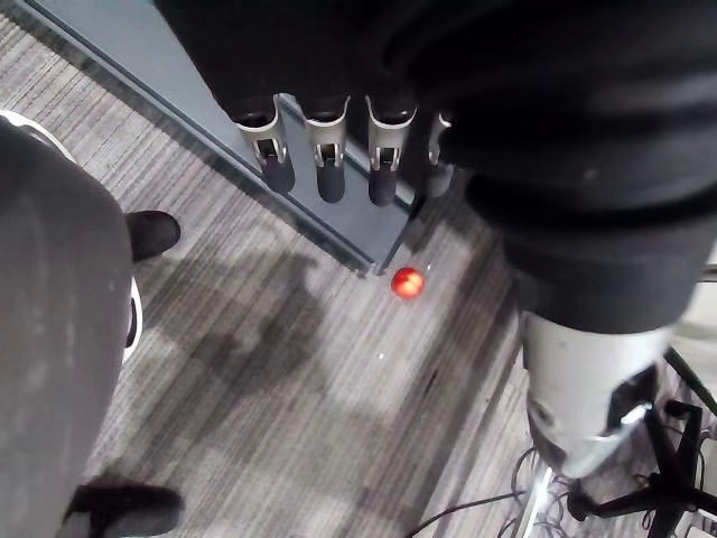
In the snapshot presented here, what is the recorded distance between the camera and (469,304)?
2.554 ft

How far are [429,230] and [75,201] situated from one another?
64.4cm

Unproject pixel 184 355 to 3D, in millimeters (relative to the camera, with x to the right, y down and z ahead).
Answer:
(-297, 124, 549)

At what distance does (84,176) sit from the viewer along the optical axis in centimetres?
17.7

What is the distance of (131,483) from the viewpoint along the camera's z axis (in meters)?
0.520

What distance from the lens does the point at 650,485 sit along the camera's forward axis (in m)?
0.879

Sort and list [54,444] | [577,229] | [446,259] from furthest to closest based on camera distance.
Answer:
[446,259], [54,444], [577,229]

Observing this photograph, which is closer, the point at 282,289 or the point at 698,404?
the point at 282,289

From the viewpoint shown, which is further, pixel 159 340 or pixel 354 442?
pixel 354 442

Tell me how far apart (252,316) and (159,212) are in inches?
8.51

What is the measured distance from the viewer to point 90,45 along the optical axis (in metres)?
0.395

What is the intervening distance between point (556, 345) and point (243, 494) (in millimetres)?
659

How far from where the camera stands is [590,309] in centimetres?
7.3

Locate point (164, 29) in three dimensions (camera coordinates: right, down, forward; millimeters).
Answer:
(-251, -303, 418)

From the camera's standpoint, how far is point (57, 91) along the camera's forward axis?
1.564 ft

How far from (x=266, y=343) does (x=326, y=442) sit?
0.724 feet

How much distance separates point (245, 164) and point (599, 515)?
1.114m

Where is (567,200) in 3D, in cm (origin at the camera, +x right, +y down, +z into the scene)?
(3.5, -1.4, 6.0)

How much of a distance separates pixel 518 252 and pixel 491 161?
2.3cm

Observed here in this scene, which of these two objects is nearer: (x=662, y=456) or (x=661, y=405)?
(x=662, y=456)

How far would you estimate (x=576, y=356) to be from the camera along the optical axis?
84mm

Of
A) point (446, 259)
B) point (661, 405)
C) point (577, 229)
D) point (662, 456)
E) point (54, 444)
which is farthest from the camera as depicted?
point (661, 405)

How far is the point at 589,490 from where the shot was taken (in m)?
0.903
